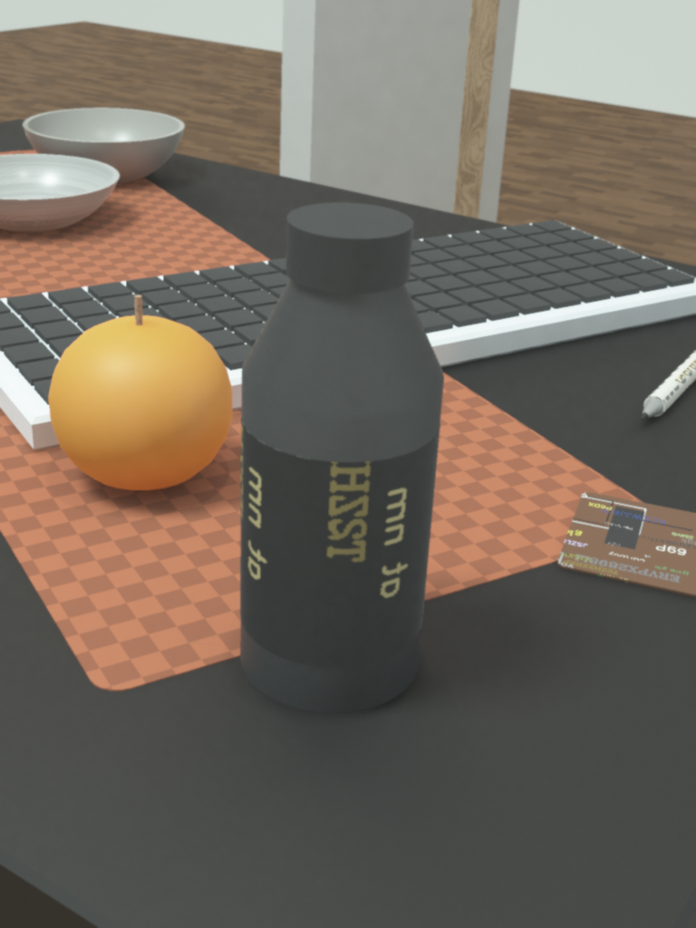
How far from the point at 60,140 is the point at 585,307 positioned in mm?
361

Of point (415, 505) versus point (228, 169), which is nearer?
point (415, 505)

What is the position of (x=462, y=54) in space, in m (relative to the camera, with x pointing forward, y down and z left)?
(1.841, -0.632, -0.177)

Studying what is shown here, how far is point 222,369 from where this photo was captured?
16.14 inches

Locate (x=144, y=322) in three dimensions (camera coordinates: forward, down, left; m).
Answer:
(0.405, -0.048, 0.069)

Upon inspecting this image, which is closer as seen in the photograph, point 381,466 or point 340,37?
point 381,466

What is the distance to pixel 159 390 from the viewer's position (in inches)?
15.22

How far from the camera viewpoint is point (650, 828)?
28.6cm

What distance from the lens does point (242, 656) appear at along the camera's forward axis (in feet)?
1.088

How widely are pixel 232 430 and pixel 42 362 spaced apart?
0.268 ft

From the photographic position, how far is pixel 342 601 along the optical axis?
0.301m

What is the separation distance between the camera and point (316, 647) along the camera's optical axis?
30.8cm

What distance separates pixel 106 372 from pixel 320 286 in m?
0.133

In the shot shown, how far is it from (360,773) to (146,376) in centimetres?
15.4

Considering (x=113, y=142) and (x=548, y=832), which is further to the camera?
(x=113, y=142)

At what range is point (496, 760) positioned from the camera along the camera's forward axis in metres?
0.305

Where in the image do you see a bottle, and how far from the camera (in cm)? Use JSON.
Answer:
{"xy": [338, 467], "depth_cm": 28.3}

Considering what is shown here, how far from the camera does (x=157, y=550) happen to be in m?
0.386
